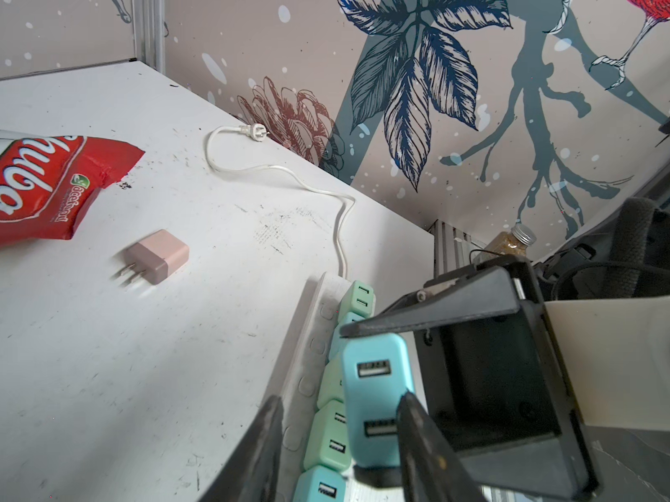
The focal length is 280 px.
Question: If they were exactly equal in size, which would fill more of the frame: the light blue socket block at (376,370) or the plug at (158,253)?
Answer: the light blue socket block

Question: Taking image rows numbered from the top, is the row of the plug minus the row of the light blue socket block at (376,370) positive or negative?
Answer: negative

Question: After rotating the image a quarter turn to the left, would the light blue socket block at (376,370) sit below or above the plug?
Answer: above

Question: If the light blue socket block at (376,370) were pulled directly toward the plug, would it move to the right or left in the image?
Answer: left

Question: Does the plug fall short of being as close to the camera as the light blue socket block at (376,370)?
Answer: yes

Question: Trimming the picture strip by strip from its top, does the plug survive longer than the light blue socket block at (376,370)?
Answer: no

